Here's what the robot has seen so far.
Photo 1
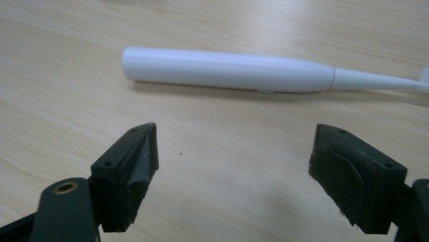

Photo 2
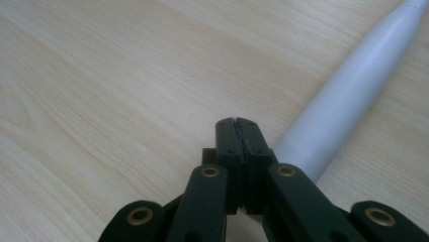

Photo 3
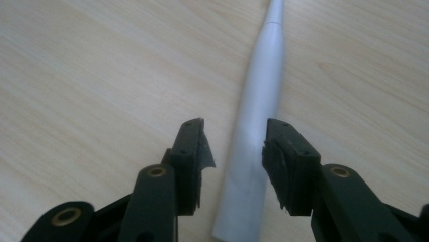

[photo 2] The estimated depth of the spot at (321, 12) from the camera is 16.3 cm.
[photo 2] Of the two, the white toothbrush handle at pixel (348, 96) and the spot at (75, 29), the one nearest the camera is the white toothbrush handle at pixel (348, 96).
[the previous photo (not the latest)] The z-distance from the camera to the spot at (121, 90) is 14.6 cm.
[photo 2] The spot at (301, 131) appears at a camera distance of 11.6 cm.
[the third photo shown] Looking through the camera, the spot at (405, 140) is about 16.6 cm away.
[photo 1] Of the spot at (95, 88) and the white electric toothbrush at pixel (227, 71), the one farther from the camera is the spot at (95, 88).
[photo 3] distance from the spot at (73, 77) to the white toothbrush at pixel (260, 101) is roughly 14.0 cm
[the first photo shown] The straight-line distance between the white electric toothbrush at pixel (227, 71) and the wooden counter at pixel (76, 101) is 12.3 cm.
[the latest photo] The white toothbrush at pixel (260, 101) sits 15.1 cm from the camera.
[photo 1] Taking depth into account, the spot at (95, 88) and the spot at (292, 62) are 15.5 cm apart.
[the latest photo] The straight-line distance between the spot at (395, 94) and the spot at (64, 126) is 25.5 cm.
